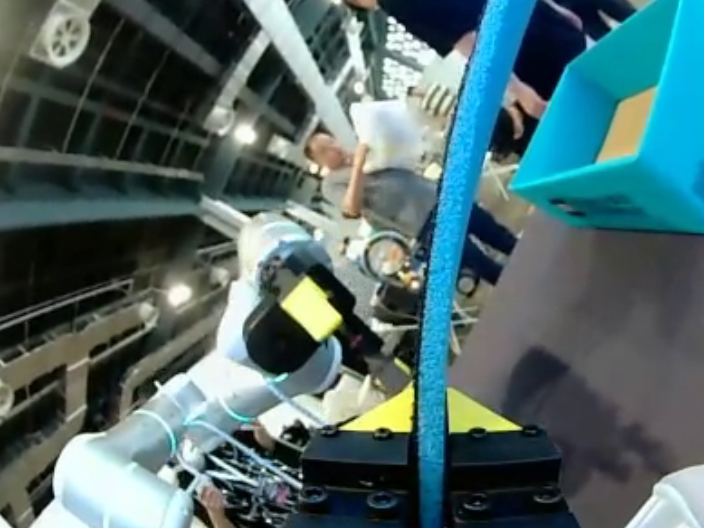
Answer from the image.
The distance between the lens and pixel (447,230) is 7 cm.
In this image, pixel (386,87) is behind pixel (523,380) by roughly 586 cm.
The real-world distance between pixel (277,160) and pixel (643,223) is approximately 694 cm.
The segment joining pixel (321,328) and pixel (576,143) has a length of 62 cm.
